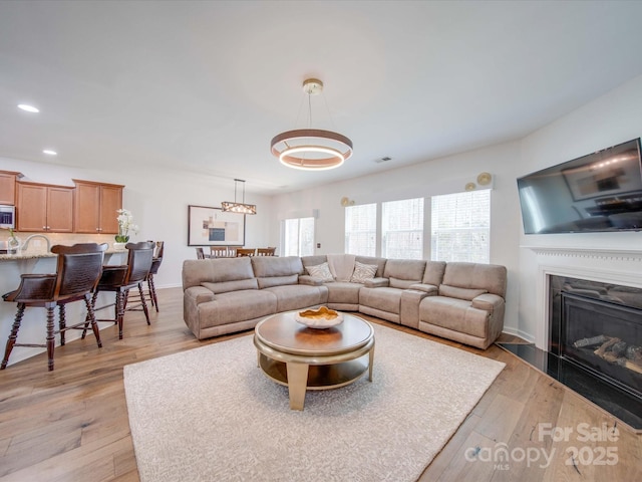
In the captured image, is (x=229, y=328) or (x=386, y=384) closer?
(x=386, y=384)

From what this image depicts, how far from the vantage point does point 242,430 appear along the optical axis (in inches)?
65.1

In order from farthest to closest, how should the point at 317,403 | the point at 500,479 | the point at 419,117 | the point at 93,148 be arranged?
the point at 93,148, the point at 419,117, the point at 317,403, the point at 500,479

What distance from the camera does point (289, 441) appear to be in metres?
1.56

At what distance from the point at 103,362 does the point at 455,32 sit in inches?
162

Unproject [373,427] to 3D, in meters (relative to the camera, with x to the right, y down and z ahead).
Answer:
(0.35, 1.22, 1.69)

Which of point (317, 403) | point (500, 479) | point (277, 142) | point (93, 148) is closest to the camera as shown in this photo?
point (500, 479)

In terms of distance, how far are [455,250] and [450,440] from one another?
3.10m

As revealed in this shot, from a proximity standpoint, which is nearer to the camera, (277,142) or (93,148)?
(277,142)

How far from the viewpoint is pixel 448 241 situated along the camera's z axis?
4.24m

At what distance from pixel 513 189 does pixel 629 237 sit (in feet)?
4.95

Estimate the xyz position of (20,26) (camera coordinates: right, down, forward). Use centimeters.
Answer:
(-202, -144, 173)

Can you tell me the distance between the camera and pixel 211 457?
4.71 ft

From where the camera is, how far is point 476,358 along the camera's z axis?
2.71 metres

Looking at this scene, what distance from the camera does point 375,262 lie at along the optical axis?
4.89 meters

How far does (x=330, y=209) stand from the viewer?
632 centimetres

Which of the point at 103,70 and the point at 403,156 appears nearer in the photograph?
the point at 103,70

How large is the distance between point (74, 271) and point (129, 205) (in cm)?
413

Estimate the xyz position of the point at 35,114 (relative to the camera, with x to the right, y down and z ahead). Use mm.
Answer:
(-3304, -1458, 2984)

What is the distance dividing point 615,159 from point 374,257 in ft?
11.2

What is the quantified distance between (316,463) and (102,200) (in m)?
6.21

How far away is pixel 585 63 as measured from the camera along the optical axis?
2.04 m

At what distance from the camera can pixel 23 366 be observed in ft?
7.93
